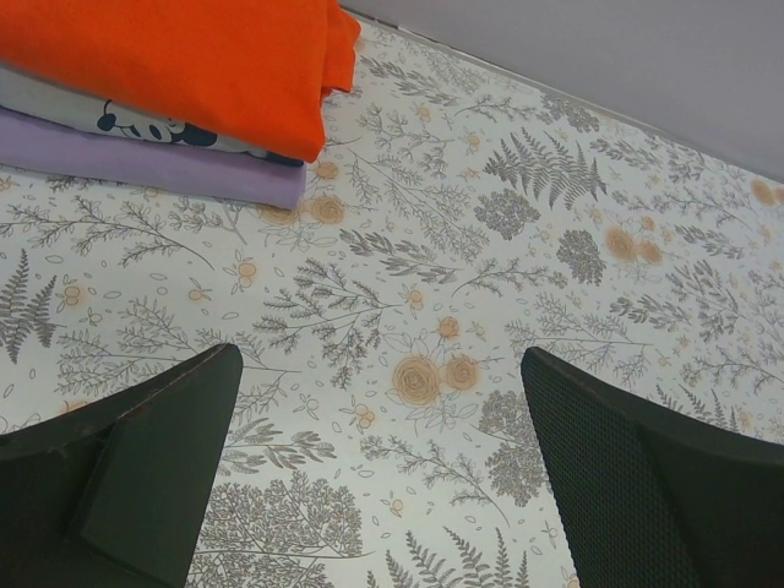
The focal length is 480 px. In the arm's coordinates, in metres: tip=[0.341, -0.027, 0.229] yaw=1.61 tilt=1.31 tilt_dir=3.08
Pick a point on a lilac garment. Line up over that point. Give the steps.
Lilac garment: at (33, 143)
Spot straight below the gripper: (277, 438)
Error right in the image ≈ -0.186 m
Error up in the image ≈ 0.182 m
Image right, in the arm's axes = (cos(yaw), sin(yaw)) = (cos(1.61), sin(1.61)) = (-0.039, 0.999)
Image up, in the arm's axes = (-sin(yaw), cos(yaw)) = (-0.999, -0.039)
Move = error right · image right + error up · image up = -0.186 · (-0.039, 0.999) + 0.182 · (-0.999, -0.039) = (-0.175, -0.193) m
New position = tip + move = (0.341, -0.027) + (-0.175, -0.193) = (0.166, -0.220) m
Distance to move = √((-0.175)² + (-0.193)²) = 0.261 m
Lined up before the move (within 0.02 m)? 0.261 ≥ 0.02, so no
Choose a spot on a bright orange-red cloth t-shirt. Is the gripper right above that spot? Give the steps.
Bright orange-red cloth t-shirt: at (246, 70)
Spot straight below the gripper: (277, 438)
Error right in the image ≈ -0.055 m
Error up in the image ≈ 0.229 m
Image right, in the arm's axes = (cos(yaw), sin(yaw)) = (cos(1.61), sin(1.61)) = (-0.039, 0.999)
Image up, in the arm's axes = (-sin(yaw), cos(yaw)) = (-0.999, -0.039)
Move = error right · image right + error up · image up = -0.055 · (-0.039, 0.999) + 0.229 · (-0.999, -0.039) = (-0.227, -0.064) m
New position = tip + move = (0.341, -0.027) + (-0.227, -0.064) = (0.114, -0.091) m
Distance to move = √((-0.227)² + (-0.064)²) = 0.236 m
Lined up (within 0.02 m)? 0.236 ≥ 0.02, so no
